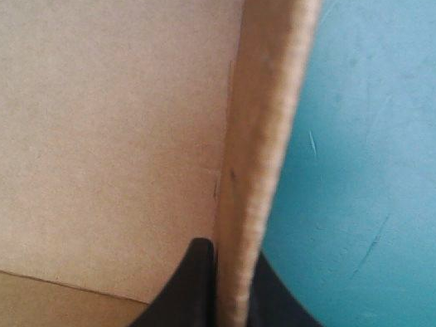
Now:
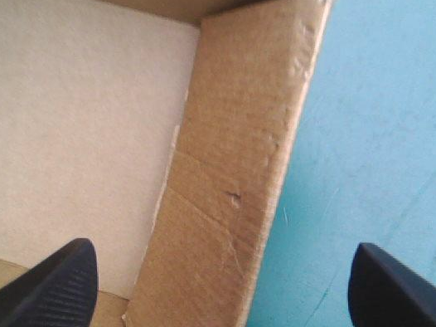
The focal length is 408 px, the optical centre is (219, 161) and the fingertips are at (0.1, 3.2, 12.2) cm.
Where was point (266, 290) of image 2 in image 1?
[290, 242]
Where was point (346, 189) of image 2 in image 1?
[402, 97]
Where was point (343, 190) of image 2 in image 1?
[397, 98]
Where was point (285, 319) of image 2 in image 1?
[320, 277]
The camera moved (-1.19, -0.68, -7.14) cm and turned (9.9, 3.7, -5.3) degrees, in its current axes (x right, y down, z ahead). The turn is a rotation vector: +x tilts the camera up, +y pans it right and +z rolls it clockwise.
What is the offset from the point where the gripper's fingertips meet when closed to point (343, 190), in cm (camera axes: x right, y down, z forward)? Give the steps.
Same point in image 1: (397, 98)
Lens distortion: small
Corrected for the turn = (397, 98) rotated by (-9.9, -3.7, 5.3) degrees = (367, 185)
Disparity in x = 367 - 343 = 24 px
Pixels from centre = 367 - 219 = 148 px
Depth = (focal length × move right - pixels from centre × move ahead) / disparity = (408 × (-1.19) - 148 × (-7.14)) / 24 = (-485.52 - (-1056.72)) / 24 = 571.2 / 24 = 23.8 cm
Right of the camera = (x - centre x) × depth / focal length = (343 - 219) × 23.8 / 408 = 7.2 cm
Down from the camera = (y - centre y) × depth / focal length = (190 - 161) × 23.8 / 408 = 1.7 cm
Offset = (right, down, depth) - fingertips = (7.2, 1.7, 23.8) - (0.1, 3.2, 12.2) = (7.1, -1.5, 11.6) cm
Between the fingers? no
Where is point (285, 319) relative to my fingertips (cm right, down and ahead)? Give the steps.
Same point in image 1: (320, 277)
Lens distortion: small
Corrected for the turn = (320, 277) rotated by (-9.9, -3.7, 5.3) degrees = (283, 364)
Disparity in y = 364 - 319 = 45 px
Pixels from centre = 364 - 161 = 203 px
Depth = (focal length × move down - pixels from centre × move ahead) / disparity = (408 × (-0.68) - 203 × (-7.14)) / 45 = (-277.44 - (-1449.42)) / 45 = 1171.98 / 45 = 26.0 cm
Right of the camera = (x - centre x) × depth / focal length = (285 - 219) × 26.0 / 408 = 4.2 cm
Down from the camera = (y - centre y) × depth / focal length = (319 - 161) × 26.0 / 408 = 10.1 cm
Offset = (right, down, depth) - fingertips = (4.2, 10.1, 26.0) - (0.1, 3.2, 12.2) = (4.1, 6.9, 13.8) cm
Between the fingers? no
